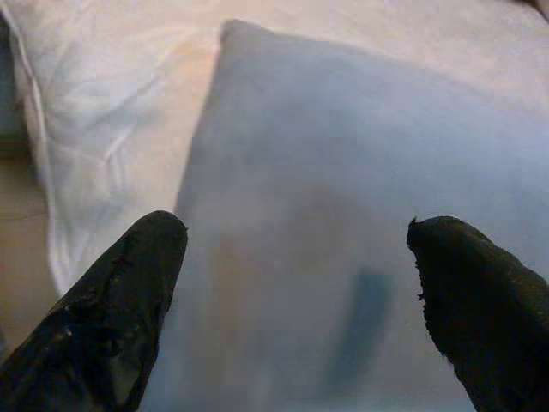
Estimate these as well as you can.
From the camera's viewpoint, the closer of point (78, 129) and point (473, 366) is point (473, 366).
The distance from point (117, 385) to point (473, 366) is 72 mm.
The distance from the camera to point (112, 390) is 62 mm.
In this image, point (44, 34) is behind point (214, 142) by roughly 52 mm.
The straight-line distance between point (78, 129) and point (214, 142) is 122 mm.
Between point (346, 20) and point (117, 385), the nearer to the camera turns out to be point (117, 385).
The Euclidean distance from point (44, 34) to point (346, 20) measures 366 mm.
